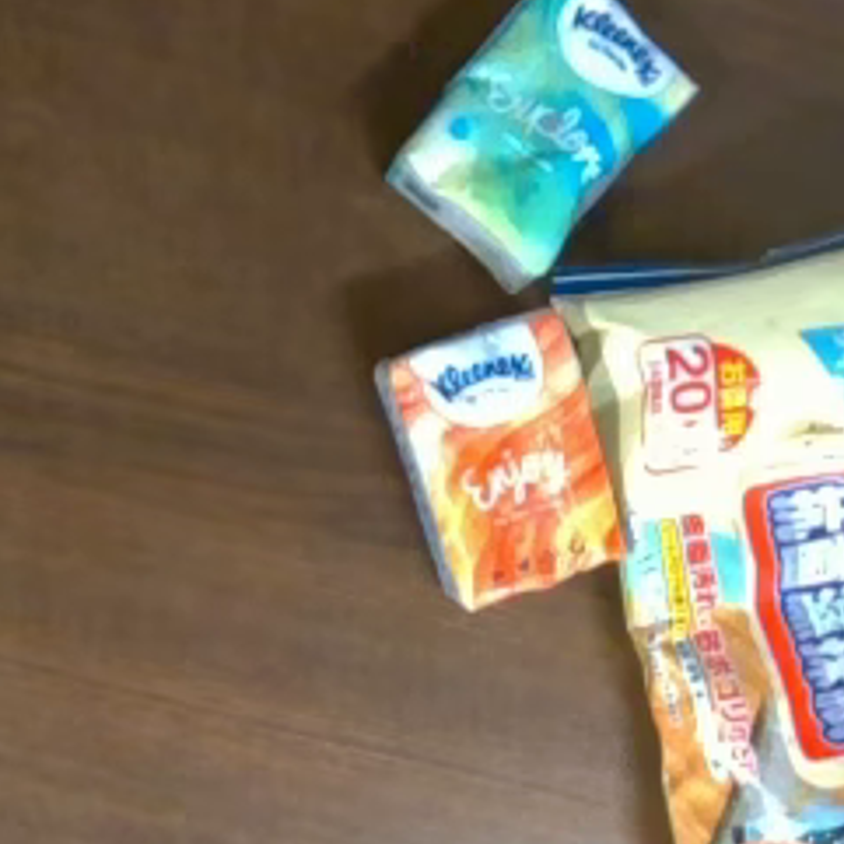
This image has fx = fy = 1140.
Give me the width of the packet at (565,92), please. (Unit: centimetres) Answer in JSON.
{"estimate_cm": 5.2}
What length does the packet at (565,92) have? (Unit: centimetres) Answer in JSON.
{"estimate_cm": 7.6}
